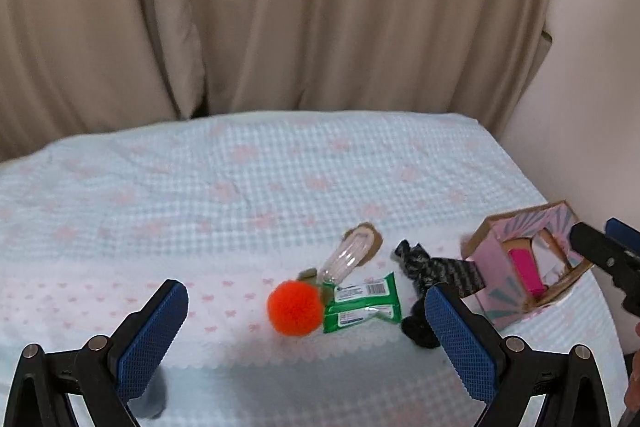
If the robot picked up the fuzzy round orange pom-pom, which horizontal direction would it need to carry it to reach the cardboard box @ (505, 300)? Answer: Right.
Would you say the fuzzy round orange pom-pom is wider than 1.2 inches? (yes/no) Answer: Yes.
